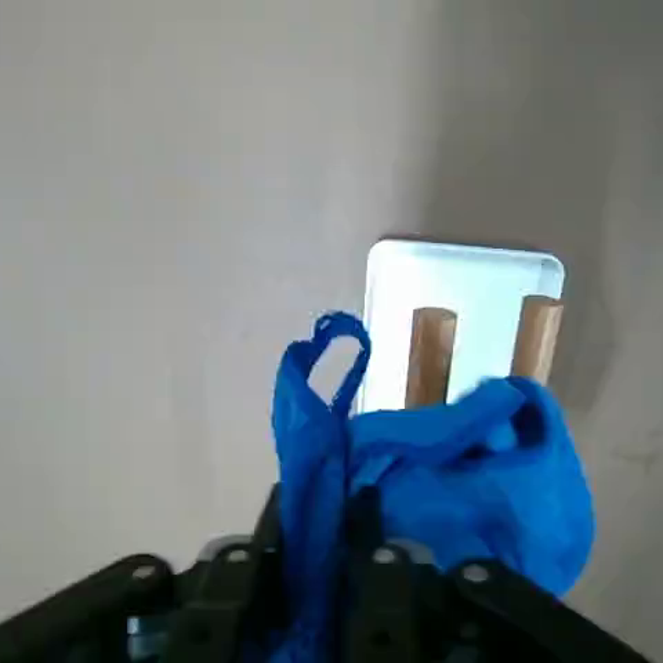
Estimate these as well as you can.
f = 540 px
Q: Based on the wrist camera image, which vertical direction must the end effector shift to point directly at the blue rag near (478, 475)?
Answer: up
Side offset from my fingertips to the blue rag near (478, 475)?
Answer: right 4.2 centimeters
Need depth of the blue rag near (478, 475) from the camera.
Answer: around 14.9 centimeters
